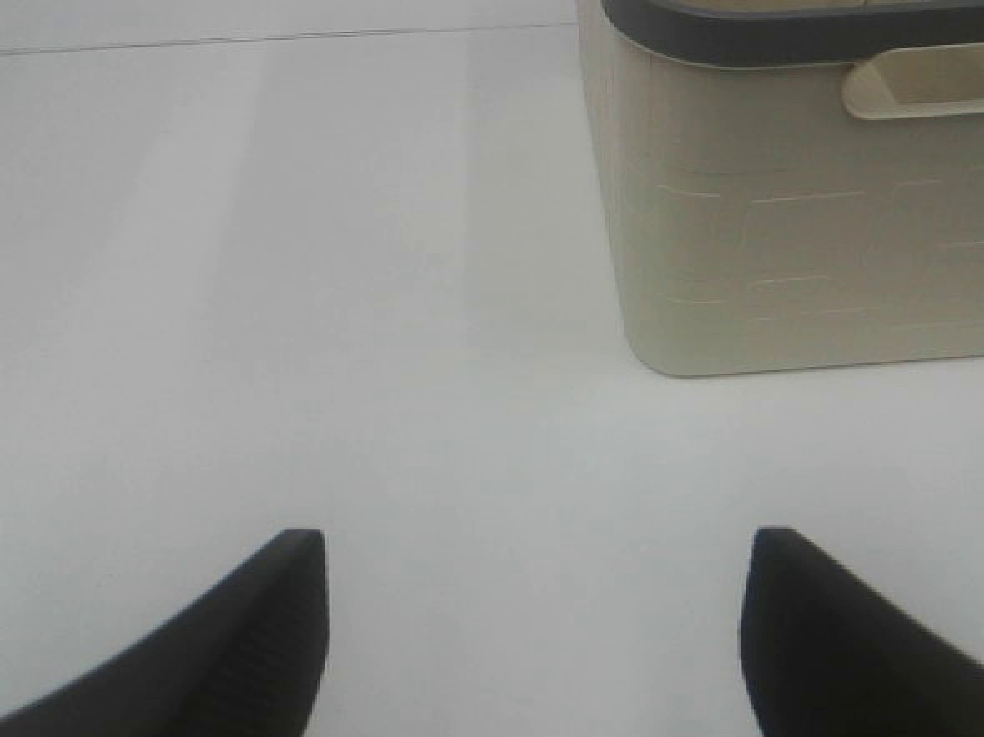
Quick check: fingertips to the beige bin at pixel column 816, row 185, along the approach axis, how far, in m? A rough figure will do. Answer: 0.24 m
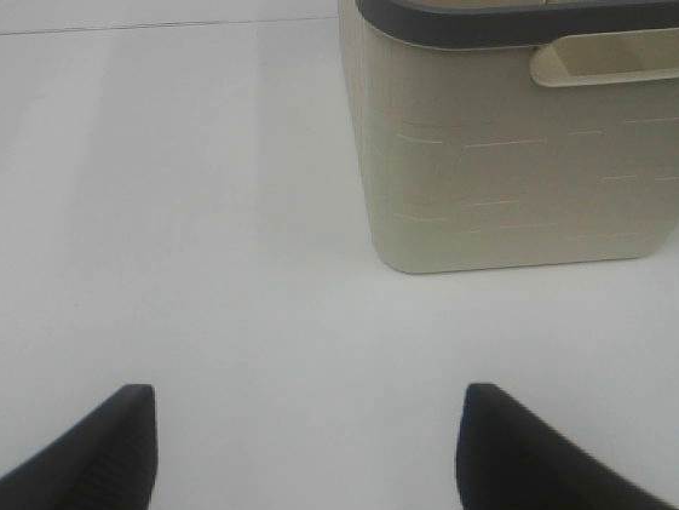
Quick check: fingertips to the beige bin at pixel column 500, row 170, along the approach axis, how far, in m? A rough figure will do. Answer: 0.26 m
